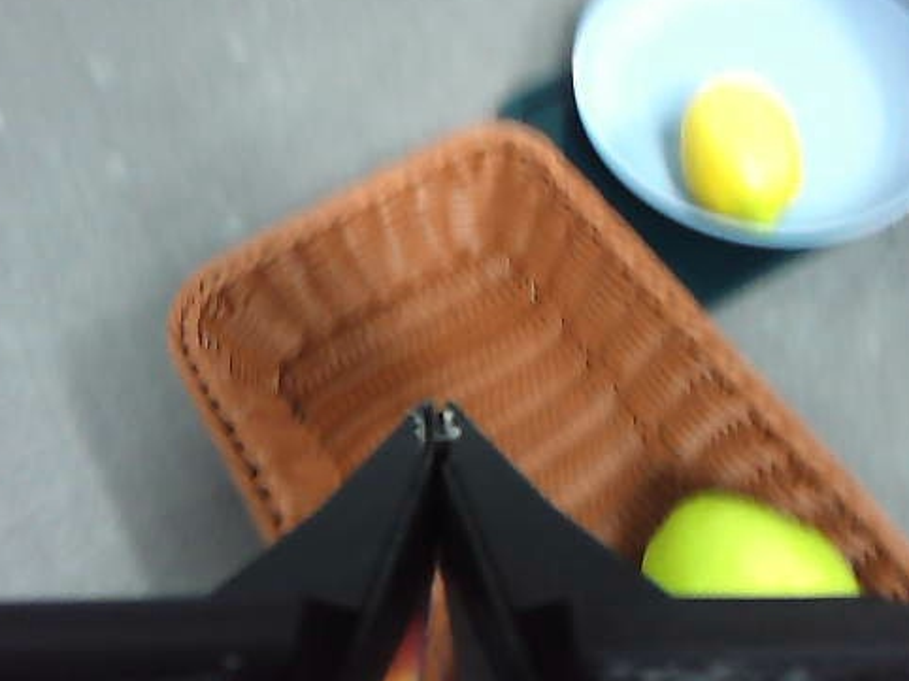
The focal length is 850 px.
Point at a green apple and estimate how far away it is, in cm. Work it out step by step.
Pixel: (721, 546)
Edge pixels: (649, 544), (832, 544)
Apparent span = 832 - 649 = 183 px
Actual span ≈ 6.3 cm
Distance = focal length · actual span / apparent span = 850 · 6.3 / 183 = 29.3 cm
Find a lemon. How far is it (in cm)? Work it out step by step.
Pixel: (743, 155)
Edge pixels: (742, 74), (742, 217)
Apparent span = 217 - 74 = 143 px
Actual span ≈ 7.6 cm
Distance = focal length · actual span / apparent span = 850 · 7.6 / 143 = 45.2 cm
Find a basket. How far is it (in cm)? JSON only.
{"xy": [474, 278], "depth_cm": 43.7}
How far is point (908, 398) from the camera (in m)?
0.408
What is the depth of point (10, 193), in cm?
48.7
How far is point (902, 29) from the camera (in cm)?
49.1
